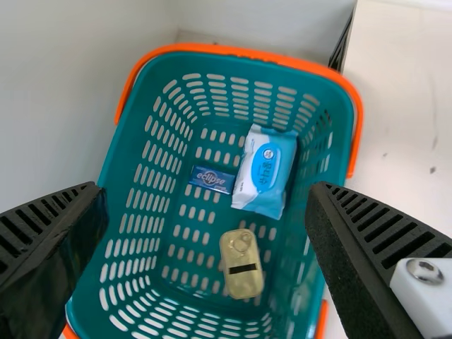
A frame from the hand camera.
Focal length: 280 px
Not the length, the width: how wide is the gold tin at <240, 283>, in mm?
56 mm
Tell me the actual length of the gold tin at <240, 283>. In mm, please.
102 mm
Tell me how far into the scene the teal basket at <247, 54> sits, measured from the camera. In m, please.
0.337 m
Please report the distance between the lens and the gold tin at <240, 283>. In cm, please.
41.3 cm
